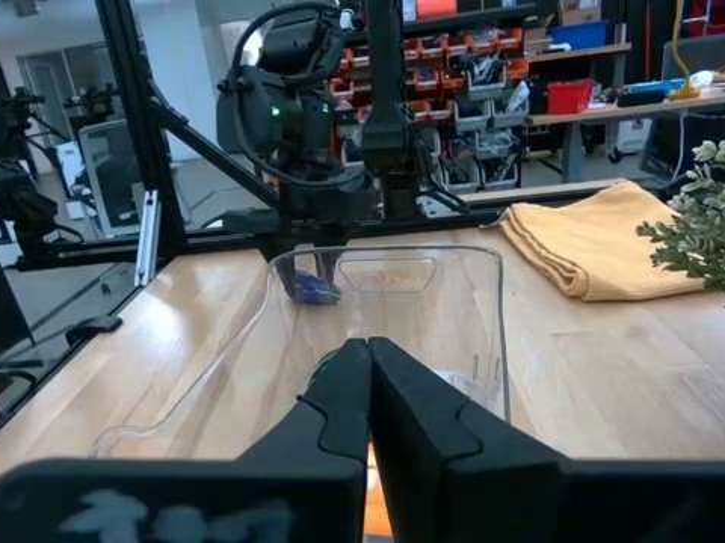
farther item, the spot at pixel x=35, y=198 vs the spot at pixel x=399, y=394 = The spot at pixel x=35, y=198
